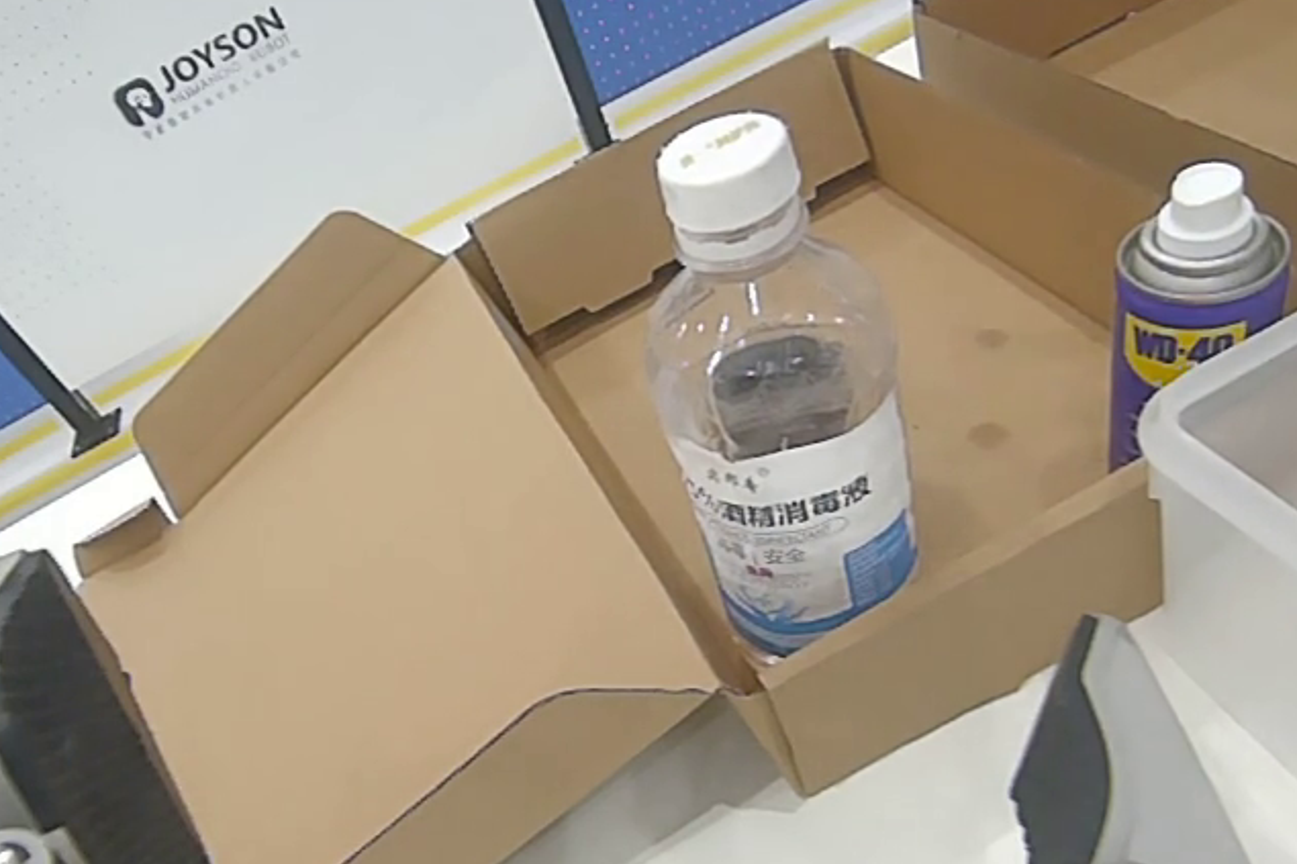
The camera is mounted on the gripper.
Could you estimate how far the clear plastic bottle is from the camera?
About 235 mm
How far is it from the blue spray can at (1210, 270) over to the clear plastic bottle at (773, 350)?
About 128 mm
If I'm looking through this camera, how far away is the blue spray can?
About 257 mm
